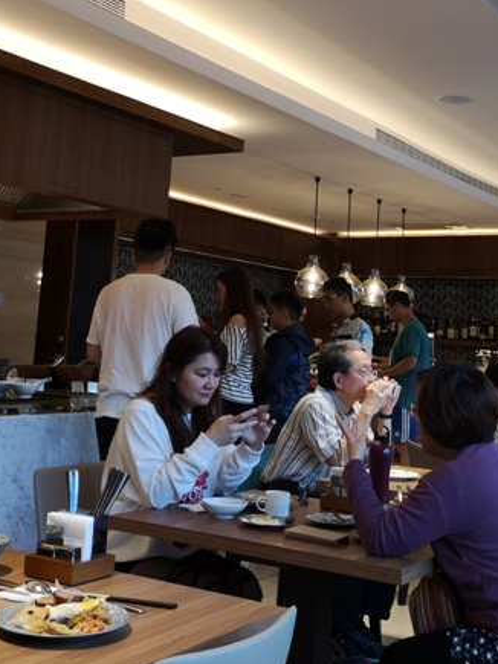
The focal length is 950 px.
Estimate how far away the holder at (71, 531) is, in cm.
200.7
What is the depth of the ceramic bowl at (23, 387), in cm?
465.0
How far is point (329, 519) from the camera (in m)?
2.745
